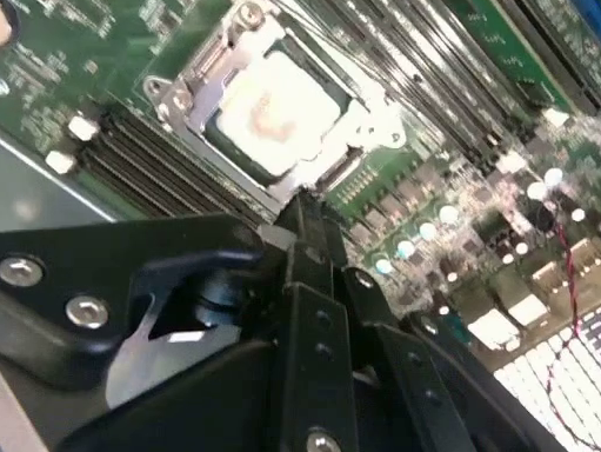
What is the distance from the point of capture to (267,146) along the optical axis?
8.23 inches

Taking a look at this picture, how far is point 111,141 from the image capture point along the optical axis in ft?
0.688

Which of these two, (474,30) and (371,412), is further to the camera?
(474,30)

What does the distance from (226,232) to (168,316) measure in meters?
0.023

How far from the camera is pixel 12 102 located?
8.05 inches

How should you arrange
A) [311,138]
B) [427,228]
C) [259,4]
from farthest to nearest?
[427,228], [311,138], [259,4]

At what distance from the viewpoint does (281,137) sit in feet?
0.680

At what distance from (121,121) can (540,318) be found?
21.9 cm

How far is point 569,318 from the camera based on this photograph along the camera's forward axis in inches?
8.86

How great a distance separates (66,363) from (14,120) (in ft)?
0.616

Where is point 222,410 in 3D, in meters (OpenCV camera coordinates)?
(-0.011, 0.027, 0.067)

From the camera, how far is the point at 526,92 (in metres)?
0.199

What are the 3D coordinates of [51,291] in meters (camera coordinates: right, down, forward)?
(-0.037, 0.010, 0.067)

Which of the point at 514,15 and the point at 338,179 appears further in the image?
the point at 338,179

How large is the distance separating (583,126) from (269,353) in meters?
0.199

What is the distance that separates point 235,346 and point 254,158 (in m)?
0.140

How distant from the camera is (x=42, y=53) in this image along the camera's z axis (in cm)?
19.5

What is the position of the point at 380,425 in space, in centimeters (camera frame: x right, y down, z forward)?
(1.4, 3.5, 8.0)

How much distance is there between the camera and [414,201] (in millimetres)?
231

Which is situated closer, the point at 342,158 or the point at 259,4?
the point at 259,4

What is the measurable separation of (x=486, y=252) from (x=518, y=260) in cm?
1.8

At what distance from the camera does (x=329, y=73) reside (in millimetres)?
198

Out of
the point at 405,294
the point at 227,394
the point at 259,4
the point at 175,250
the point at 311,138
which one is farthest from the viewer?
the point at 405,294
